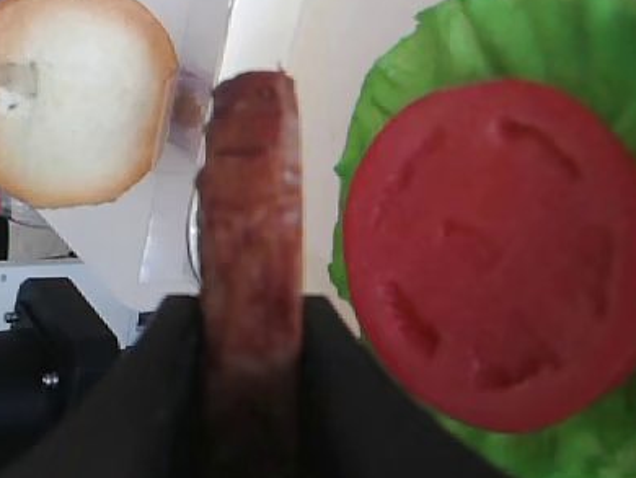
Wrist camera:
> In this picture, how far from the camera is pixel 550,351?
6.9 inches
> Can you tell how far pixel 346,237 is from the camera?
8.6 inches
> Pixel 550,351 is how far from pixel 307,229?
4.9 inches
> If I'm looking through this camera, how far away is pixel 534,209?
7.0 inches
